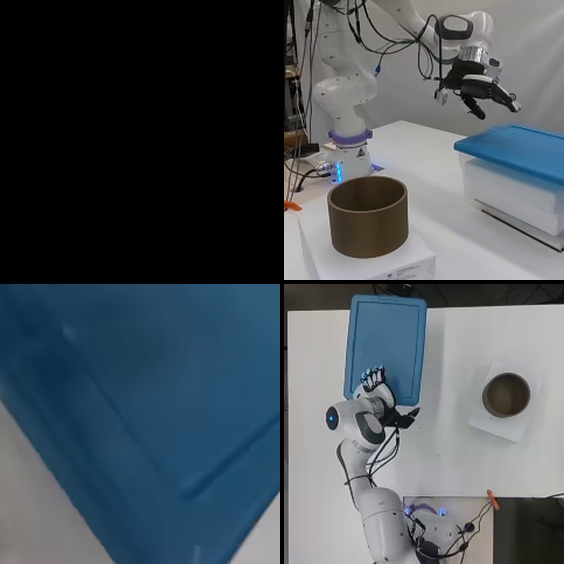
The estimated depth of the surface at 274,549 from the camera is 47.4 cm.
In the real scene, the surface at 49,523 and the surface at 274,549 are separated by 31.1 cm, point to point.
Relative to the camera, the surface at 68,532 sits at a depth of 32.6 cm.
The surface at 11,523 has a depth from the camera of 30.2 cm.
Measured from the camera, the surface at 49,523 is 32.0 cm away.
